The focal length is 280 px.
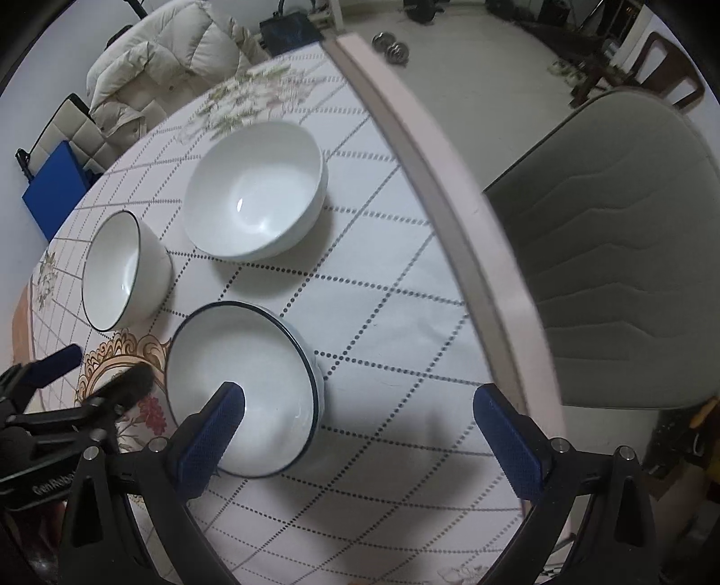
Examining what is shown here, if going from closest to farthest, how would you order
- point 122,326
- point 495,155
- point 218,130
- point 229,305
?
point 229,305, point 122,326, point 218,130, point 495,155

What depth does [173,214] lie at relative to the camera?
23.4 cm

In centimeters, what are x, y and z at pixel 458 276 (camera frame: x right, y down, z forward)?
(7.5, -2.2, 19.8)

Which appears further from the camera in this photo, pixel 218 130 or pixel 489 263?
pixel 218 130

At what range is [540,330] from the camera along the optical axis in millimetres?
183

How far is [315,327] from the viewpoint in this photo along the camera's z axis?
0.206 m

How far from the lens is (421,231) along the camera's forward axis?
8.06 inches

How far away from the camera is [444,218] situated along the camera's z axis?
0.666 ft

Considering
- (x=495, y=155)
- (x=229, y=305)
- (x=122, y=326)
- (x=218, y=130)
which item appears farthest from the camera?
(x=495, y=155)

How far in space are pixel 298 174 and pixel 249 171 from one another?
0.158 feet

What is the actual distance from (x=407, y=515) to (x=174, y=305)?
0.284m

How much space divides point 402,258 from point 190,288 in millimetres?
191

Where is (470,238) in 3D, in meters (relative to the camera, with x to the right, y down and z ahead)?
(0.087, -0.053, 0.199)

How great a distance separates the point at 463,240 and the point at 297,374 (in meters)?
0.164

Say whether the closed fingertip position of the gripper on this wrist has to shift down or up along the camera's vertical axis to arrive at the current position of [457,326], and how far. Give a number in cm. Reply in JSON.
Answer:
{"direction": "up", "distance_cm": 2.1}

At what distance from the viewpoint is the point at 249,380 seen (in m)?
0.208

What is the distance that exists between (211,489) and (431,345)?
0.253m

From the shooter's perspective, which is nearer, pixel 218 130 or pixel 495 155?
pixel 218 130

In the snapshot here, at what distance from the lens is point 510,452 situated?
73 millimetres

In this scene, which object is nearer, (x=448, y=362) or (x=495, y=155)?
(x=448, y=362)

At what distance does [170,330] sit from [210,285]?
6.4 cm

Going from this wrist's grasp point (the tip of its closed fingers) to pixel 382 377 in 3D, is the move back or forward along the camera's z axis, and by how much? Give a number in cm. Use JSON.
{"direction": "forward", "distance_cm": 6.8}

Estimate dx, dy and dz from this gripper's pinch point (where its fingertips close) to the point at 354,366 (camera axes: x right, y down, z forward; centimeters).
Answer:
(-0.4, 0.8, 7.1)

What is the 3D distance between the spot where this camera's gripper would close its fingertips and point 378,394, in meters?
0.075

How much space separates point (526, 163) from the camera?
0.309 metres

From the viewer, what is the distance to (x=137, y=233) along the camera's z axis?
0.225 m

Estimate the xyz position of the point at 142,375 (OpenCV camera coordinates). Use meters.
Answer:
(-0.116, 0.037, 0.111)
